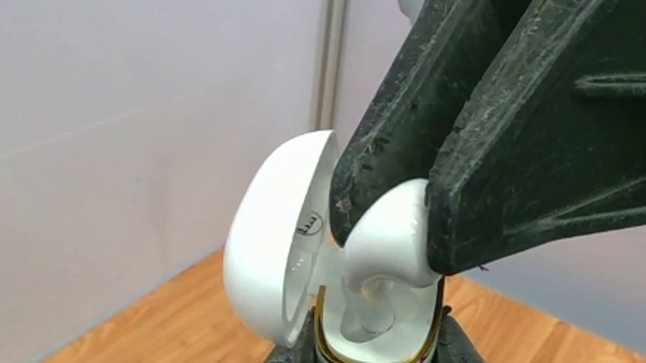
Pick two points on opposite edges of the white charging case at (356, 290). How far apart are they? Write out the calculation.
Physical span ≈ 4.0 cm
Edge pixels: (232, 224), (438, 334)
Apparent span = √((438 - 232)² + (334 - 224)²) = 234 px
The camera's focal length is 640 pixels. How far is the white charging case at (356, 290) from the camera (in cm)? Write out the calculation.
Distance from the camera = focal length × physical span / apparent span = 640 × 4.0 / 234 = 10.9 cm
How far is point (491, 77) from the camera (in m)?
0.091
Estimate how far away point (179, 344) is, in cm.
71.8
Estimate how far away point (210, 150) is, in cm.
78.8
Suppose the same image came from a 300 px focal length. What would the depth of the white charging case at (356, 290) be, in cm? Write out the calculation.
Distance from the camera = focal length × physical span / apparent span = 300 × 4.0 / 234 = 5.1 cm
